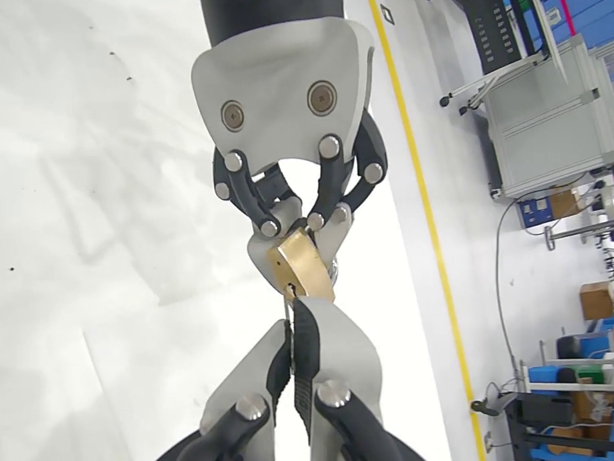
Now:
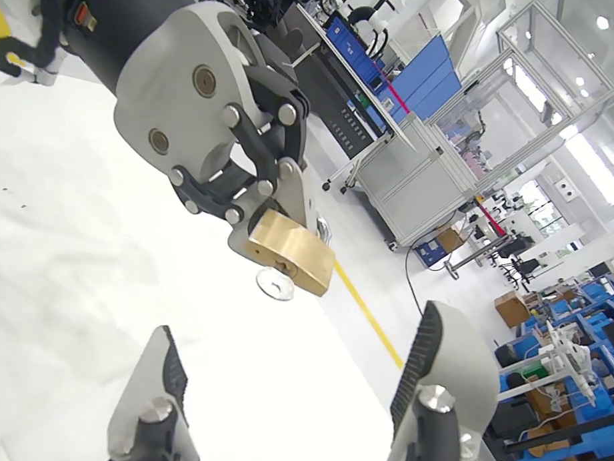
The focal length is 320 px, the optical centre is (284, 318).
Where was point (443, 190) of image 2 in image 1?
[580, 143]
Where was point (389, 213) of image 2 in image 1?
[507, 152]
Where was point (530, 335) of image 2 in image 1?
[603, 336]
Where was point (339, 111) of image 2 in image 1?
[490, 9]
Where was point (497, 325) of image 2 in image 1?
[572, 313]
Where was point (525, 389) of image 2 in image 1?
[572, 388]
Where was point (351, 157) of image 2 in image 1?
[487, 72]
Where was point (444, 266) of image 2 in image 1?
[543, 232]
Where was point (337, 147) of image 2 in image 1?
[473, 54]
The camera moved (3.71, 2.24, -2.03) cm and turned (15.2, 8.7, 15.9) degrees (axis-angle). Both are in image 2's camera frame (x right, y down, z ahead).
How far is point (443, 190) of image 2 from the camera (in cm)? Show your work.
Match in image 1: (580, 143)
Lens distortion: too large to triangulate
Depth ≈ 314.4 cm
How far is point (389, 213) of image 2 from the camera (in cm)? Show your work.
Match in image 1: (507, 152)
Lens distortion: too large to triangulate
Depth ≈ 351.2 cm
